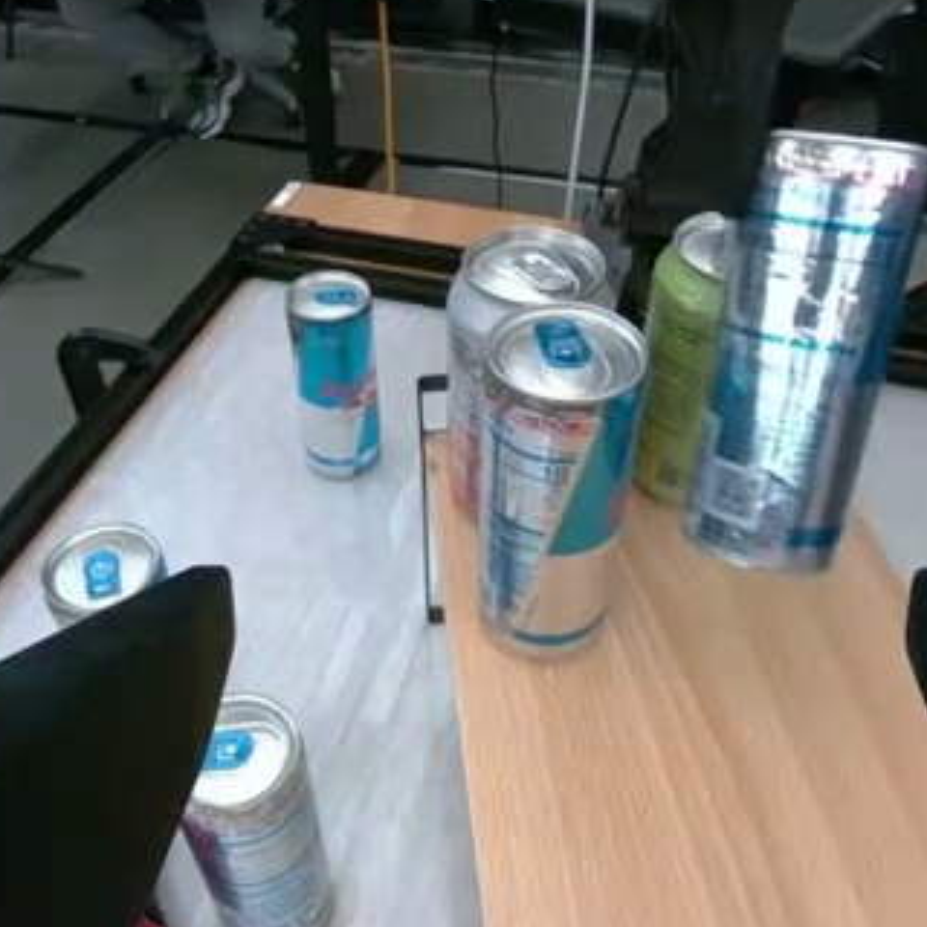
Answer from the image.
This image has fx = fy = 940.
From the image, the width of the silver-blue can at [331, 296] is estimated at 2 inches.
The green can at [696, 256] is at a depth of 14 inches.
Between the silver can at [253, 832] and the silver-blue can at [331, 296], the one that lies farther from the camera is the silver-blue can.
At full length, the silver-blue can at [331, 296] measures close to 6 inches.
